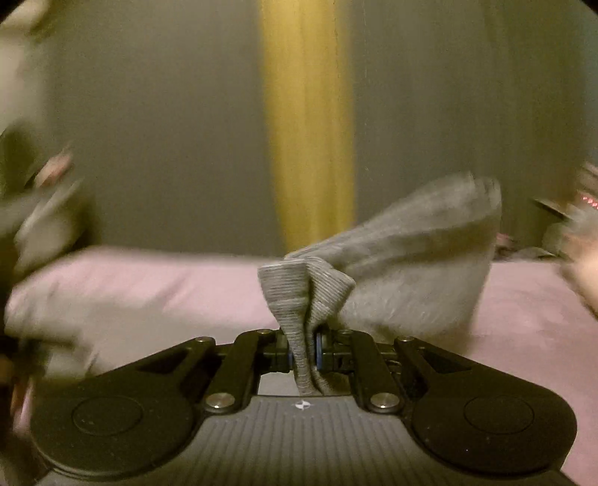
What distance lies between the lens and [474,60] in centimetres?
69.9

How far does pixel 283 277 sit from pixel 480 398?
0.080 m

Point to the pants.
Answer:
(411,258)

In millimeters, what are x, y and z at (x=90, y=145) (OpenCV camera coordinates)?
(-950, -477, 890)

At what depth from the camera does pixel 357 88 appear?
2.587 feet

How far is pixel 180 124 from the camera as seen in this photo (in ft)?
2.852

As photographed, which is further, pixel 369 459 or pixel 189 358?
pixel 189 358

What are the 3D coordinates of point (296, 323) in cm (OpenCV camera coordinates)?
(-0.3, 2.7, 10.4)

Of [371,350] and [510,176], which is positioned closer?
[371,350]

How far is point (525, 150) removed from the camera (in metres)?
0.802

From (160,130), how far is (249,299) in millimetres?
833

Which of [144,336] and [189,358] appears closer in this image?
[189,358]

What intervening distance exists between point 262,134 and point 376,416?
946mm

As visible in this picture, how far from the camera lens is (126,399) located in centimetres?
4.8

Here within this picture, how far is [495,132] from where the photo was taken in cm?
79.6

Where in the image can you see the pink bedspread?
(168,284)

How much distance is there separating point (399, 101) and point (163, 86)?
0.866 m

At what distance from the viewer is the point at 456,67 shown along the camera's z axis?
72.3cm

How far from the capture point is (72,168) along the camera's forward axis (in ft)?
3.037
